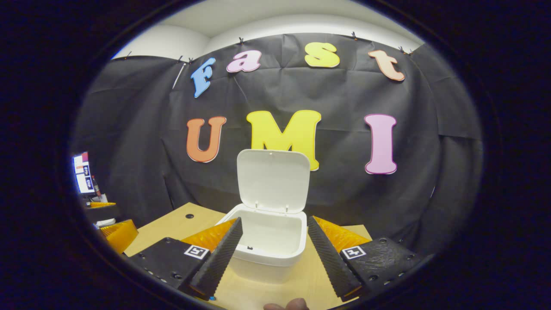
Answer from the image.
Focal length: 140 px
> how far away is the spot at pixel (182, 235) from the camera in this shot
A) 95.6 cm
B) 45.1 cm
B)
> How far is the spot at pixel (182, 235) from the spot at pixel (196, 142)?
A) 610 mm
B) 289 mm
A)
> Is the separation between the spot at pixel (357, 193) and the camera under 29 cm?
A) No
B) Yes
A)
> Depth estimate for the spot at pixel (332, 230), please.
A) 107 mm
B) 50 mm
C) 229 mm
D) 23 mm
A)
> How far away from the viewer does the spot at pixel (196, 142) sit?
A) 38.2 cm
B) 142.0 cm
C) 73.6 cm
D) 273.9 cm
C)
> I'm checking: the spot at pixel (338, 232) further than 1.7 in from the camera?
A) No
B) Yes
B)
